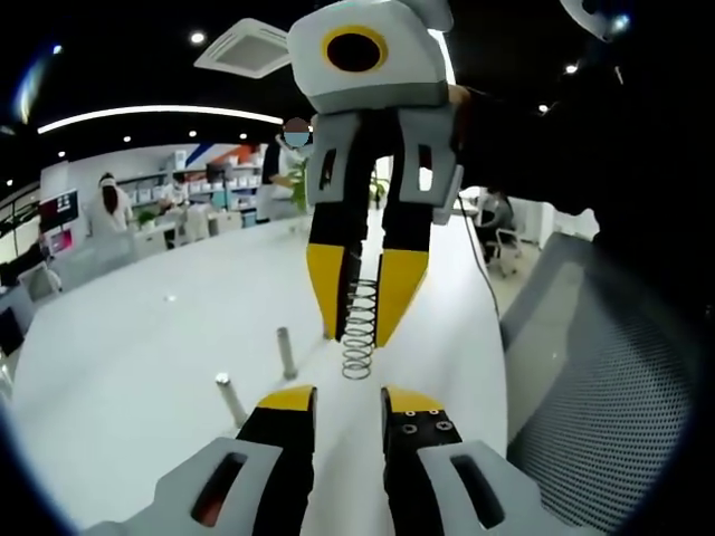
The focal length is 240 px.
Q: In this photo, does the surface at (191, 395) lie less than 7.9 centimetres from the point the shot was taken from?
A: no
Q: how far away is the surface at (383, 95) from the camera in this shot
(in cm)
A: about 9.7 centimetres
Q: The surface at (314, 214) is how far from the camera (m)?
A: about 0.120 metres
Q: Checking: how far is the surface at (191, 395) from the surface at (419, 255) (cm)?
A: about 24.9 centimetres
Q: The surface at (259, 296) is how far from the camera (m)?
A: about 0.410 metres
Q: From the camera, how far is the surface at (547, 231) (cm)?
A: about 340.7 centimetres
